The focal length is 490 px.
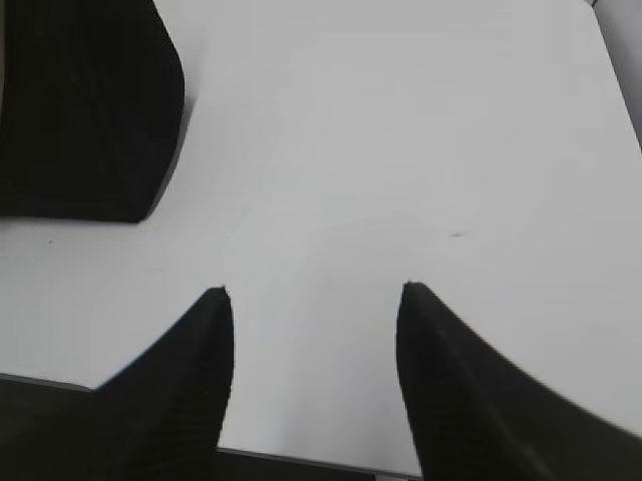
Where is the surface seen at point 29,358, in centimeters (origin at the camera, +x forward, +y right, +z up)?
(31.9, -18.9, -8.8)

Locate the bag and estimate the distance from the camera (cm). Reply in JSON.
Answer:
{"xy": [85, 111], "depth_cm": 31.5}

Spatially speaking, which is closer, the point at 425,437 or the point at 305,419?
the point at 425,437

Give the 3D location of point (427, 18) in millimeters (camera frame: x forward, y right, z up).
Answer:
(538, 114, 222)

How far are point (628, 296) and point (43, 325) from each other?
0.409 meters

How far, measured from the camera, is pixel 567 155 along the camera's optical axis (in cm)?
43.4

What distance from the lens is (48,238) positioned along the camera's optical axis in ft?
1.211

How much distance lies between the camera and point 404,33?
1.716 ft

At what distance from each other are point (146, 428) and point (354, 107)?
42.1 cm

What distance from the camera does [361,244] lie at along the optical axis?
37.7cm

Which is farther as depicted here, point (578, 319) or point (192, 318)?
point (578, 319)

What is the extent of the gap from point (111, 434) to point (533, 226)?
38.2cm

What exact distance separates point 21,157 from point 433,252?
297 mm

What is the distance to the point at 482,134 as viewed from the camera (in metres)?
0.447

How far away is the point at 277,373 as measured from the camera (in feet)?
1.050

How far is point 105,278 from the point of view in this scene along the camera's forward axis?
13.92 inches

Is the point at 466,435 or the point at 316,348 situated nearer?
the point at 466,435

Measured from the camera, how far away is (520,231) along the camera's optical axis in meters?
0.389
